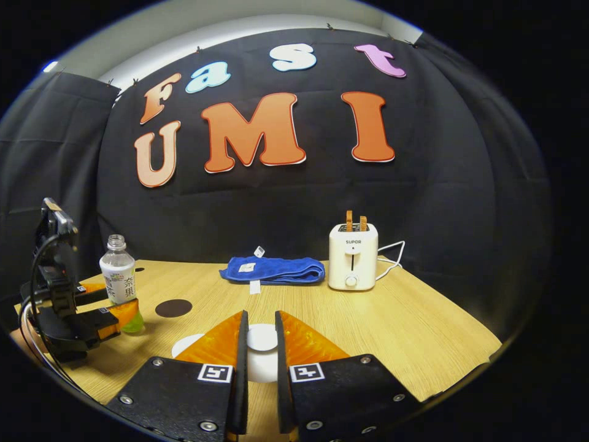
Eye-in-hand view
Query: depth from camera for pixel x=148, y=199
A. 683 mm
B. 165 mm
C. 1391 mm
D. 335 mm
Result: A
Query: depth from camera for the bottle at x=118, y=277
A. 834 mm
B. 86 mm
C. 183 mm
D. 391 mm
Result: C
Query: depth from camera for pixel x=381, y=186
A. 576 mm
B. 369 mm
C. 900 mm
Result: A
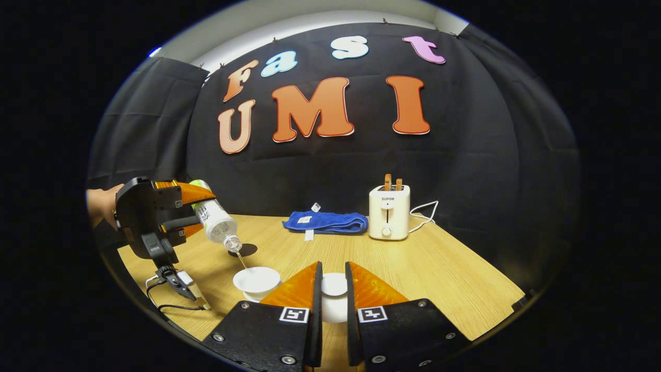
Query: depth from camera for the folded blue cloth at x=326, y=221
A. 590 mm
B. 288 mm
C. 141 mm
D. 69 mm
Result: A
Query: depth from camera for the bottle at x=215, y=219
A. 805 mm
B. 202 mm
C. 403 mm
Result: B
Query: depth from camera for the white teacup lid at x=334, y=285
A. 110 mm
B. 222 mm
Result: A
